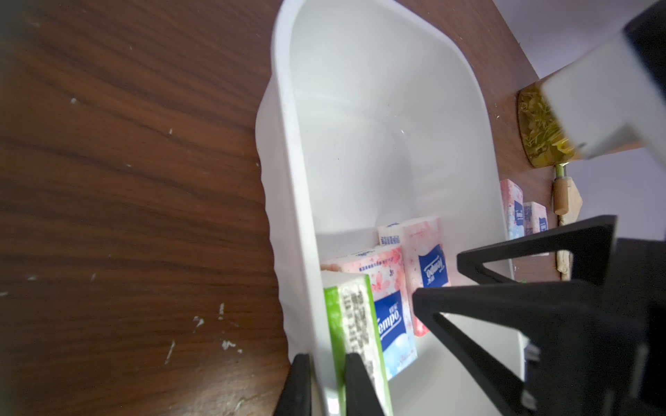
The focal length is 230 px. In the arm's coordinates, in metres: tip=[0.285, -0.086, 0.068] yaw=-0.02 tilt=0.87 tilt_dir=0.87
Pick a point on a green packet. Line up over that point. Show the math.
Green packet: pixel (348, 289)
Going straight down, the gripper lands at: (289, 333)
Error right in the image ~ 0.007 m
Error up in the image ~ 0.024 m
Image right, in the arm's axes = (cos(yaw), sin(yaw)) = (cos(-0.02), sin(-0.02)) = (1.000, -0.020)
Image up, in the arm's axes = (-sin(yaw), cos(yaw)) = (0.020, 1.000)
Move = error right * image right + error up * image up = 0.007 * (1.000, -0.020) + 0.024 * (0.020, 1.000) = (0.007, 0.024) m
Goal = tip + move = (0.285, -0.086) + (0.007, 0.024) = (0.292, -0.062) m
Length of the move = sqrt(0.007**2 + 0.024**2) = 0.025 m
Already lined up (within 0.02 m)? 0.025 >= 0.02, so no
